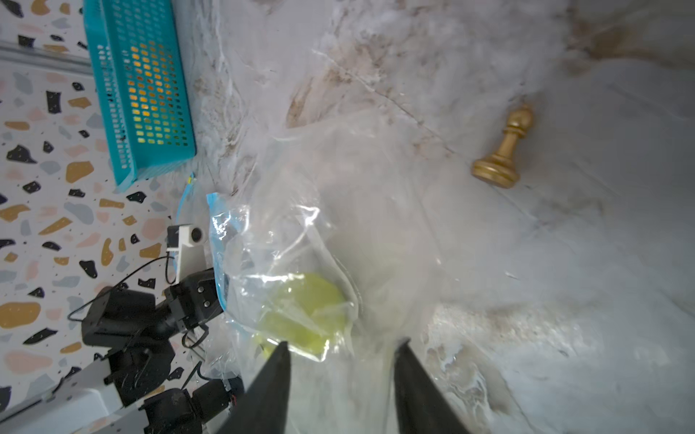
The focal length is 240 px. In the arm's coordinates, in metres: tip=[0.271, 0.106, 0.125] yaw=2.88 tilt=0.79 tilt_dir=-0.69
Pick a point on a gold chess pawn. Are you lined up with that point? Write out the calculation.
Gold chess pawn: pixel (504, 149)
Going straight down, the gripper lands at: (449, 272)
Error right in the picture ≈ 0.028 m
Error up in the picture ≈ 0.078 m
Picture right, in the arm's axes = (cos(yaw), sin(yaw)) = (cos(2.88), sin(2.88)) = (-0.966, 0.259)
Picture up, in the arm's axes = (-sin(yaw), cos(yaw)) = (-0.259, -0.966)
Move = error right × picture right + error up × picture up = 0.028 × (-0.966, 0.259) + 0.078 × (-0.259, -0.966) = (-0.047, -0.068) m
Target = tip + move = (0.271, 0.106) + (-0.047, -0.068) = (0.224, 0.038) m
Length of the move = √((-0.047)² + (-0.068)²) = 0.083 m
Lined up (within 0.02 m)? 0.083 ≥ 0.02, so no
